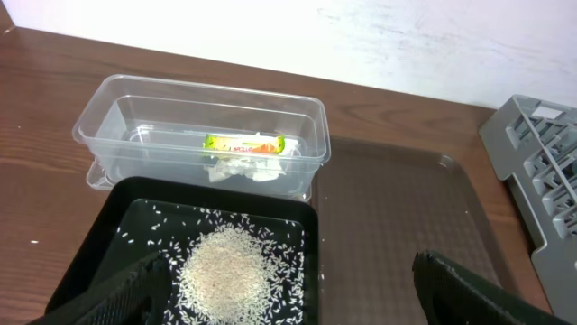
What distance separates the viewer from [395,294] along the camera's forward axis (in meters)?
0.390

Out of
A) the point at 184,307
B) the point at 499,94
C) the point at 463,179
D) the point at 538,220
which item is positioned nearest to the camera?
the point at 184,307

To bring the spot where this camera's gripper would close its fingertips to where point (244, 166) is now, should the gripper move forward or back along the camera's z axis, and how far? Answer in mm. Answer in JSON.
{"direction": "forward", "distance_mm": 299}

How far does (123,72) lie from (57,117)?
0.156 metres

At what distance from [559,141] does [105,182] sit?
34.66 inches

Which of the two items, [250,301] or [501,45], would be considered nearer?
[250,301]

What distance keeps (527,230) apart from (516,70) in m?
0.371

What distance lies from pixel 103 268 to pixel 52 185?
0.514 feet

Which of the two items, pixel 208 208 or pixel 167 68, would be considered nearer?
pixel 208 208

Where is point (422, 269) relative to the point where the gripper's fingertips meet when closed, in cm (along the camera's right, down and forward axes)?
(4.2, -0.1, -0.4)

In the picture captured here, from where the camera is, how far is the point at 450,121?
2.212 ft

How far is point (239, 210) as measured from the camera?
42.4 centimetres

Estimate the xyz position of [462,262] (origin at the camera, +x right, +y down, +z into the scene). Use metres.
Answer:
(0.259, 0.150, 0.439)

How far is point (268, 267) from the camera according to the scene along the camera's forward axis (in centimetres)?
38.4

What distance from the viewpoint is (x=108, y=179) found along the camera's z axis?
0.417m

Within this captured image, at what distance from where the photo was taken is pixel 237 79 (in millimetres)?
634

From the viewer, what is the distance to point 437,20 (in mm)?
581

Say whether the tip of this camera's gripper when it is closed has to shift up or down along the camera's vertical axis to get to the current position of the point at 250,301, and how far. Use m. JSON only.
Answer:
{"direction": "down", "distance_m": 0.134}

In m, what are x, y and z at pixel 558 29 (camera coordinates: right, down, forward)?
(0.540, -0.270, 0.586)

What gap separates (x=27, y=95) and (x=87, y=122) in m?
0.253

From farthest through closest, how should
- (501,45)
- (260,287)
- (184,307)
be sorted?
(501,45)
(260,287)
(184,307)

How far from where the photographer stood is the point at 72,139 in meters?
0.461

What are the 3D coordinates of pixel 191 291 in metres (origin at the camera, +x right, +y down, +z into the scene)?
(-0.118, 0.153, 0.348)

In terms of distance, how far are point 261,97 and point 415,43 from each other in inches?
15.06

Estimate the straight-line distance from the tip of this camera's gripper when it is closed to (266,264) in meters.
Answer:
0.309

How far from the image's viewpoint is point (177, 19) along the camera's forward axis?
0.599 meters
